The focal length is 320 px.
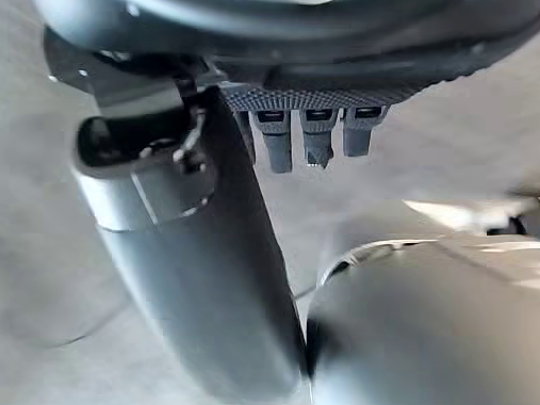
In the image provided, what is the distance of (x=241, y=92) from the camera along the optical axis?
7.7 centimetres

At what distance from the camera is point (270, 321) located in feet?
0.32

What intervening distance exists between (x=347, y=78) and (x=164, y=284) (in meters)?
0.06

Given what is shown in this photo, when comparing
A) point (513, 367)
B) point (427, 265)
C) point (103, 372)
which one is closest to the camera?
point (513, 367)

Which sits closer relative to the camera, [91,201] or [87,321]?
[91,201]

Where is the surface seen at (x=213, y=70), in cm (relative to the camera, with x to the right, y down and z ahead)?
(-1.1, -2.5, 6.0)

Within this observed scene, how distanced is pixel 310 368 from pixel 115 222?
107mm

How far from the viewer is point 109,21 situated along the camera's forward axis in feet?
0.17

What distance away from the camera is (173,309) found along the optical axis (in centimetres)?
8.4

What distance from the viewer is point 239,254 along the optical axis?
8.0cm

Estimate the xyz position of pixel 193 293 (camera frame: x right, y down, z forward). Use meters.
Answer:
(-0.019, 0.022, 0.081)

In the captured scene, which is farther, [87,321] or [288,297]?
[87,321]

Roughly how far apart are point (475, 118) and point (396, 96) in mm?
534

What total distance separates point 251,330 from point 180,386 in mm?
754

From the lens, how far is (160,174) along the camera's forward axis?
0.06 metres

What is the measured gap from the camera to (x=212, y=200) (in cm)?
6.9

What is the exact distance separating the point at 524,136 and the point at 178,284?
1.977ft

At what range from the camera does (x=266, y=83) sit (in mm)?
64

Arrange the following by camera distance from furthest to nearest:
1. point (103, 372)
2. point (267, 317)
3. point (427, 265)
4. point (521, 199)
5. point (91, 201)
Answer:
1. point (103, 372)
2. point (521, 199)
3. point (427, 265)
4. point (267, 317)
5. point (91, 201)

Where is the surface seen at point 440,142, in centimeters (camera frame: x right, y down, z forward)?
(28.7, -10.2, 52.8)

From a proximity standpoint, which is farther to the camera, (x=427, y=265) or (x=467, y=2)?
(x=427, y=265)

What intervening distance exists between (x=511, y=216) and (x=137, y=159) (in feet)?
1.91

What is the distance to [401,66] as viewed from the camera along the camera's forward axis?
0.06 metres
